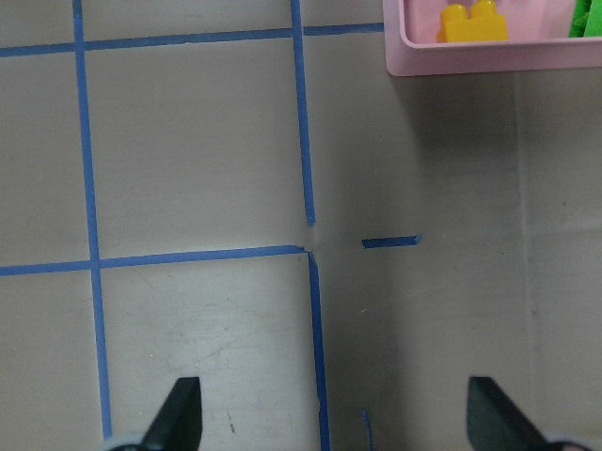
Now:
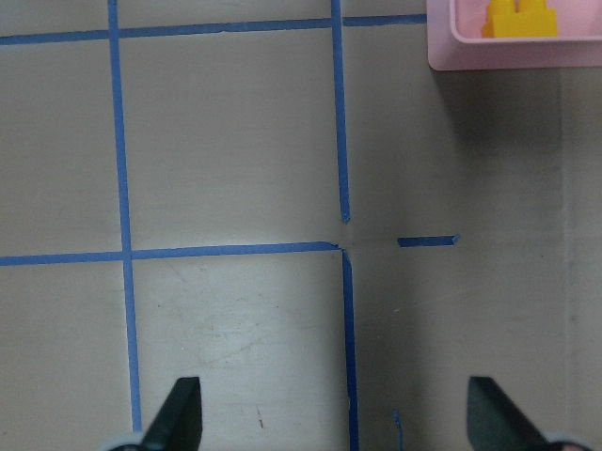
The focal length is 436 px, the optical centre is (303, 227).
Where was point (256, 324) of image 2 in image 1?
[225, 329]
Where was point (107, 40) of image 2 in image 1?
[73, 53]
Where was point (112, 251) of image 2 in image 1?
[80, 260]
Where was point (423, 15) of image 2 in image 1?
[381, 24]
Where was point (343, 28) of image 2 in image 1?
[304, 37]
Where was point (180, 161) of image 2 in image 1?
[146, 169]
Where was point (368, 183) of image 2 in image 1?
[331, 187]
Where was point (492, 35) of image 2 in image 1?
[445, 40]
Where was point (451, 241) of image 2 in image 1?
[414, 241]
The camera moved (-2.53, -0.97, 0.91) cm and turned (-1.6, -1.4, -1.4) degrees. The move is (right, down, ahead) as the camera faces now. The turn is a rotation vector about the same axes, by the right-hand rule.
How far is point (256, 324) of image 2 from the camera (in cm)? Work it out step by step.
Match in image 1: (225, 329)
Lens distortion: small
Without the rotation = (225, 329) rotated by (1.6, 1.4, 1.4) degrees = (234, 314)
Disparity in x = 234 - 256 = -22 px
Pixels from centre = 234 - 303 = -69 px
Depth = (focal length * move right - pixels from centre * move ahead) / disparity = (436 * (-2.53) - (-69) * 0.91) / (-22) = (-1103.08 - (-62.79)) / (-22) = -1040.29 / (-22) = 47.3 cm
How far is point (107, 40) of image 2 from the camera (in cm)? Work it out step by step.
Match in image 1: (73, 53)
Lens distortion: small
Without the rotation = (73, 53) rotated by (1.6, 1.4, 1.4) degrees = (88, 36)
Disparity in x = 88 - 107 = -19 px
Pixels from centre = 88 - 303 = -215 px
Depth = (focal length * move right - pixels from centre * move ahead) / disparity = (436 * (-2.53) - (-215) * 0.91) / (-19) = (-1103.08 - (-195.65)) / (-19) = -907.43 / (-19) = 47.8 cm
